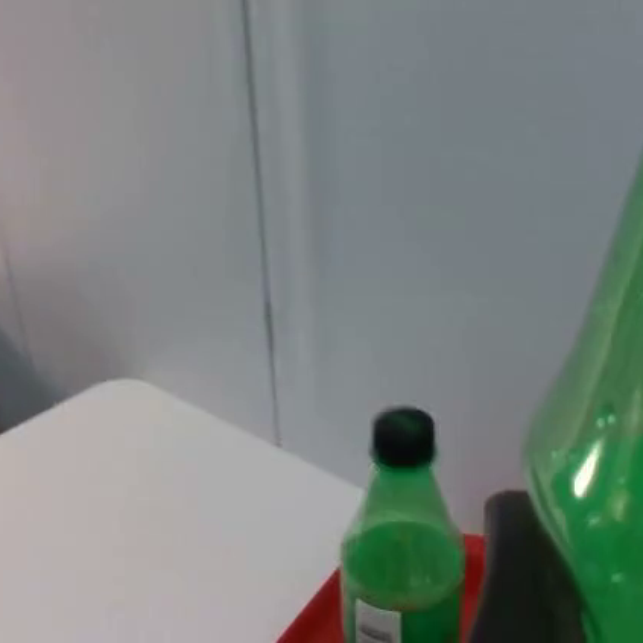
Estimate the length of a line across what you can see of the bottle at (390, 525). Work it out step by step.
Physical size ≈ 5.2 cm
Opposite edges: (351, 525), (453, 525)
Size in pixels = 453 - 351 = 102 px
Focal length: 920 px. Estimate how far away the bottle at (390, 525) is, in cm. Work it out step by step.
Distance = focal length · physical size / size in pixels = 920 · 5.2 / 102 = 46.9 cm
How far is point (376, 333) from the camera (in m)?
0.678
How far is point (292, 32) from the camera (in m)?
0.616
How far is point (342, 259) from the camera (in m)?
0.669
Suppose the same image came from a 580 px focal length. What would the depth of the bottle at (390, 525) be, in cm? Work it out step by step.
Distance = focal length · physical size / size in pixels = 580 · 5.2 / 102 = 29.6 cm
